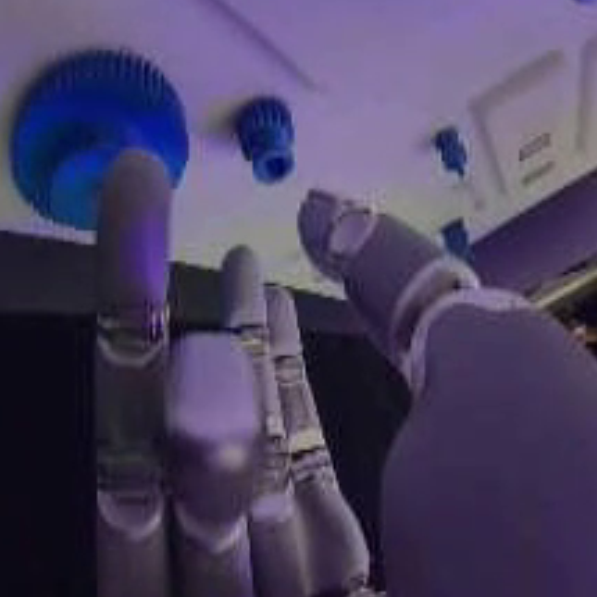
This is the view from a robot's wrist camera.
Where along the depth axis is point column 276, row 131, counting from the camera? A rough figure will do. 14 centimetres
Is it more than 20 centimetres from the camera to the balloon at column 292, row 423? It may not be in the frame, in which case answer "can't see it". can't see it
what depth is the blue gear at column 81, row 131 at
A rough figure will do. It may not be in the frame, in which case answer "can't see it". 11 centimetres
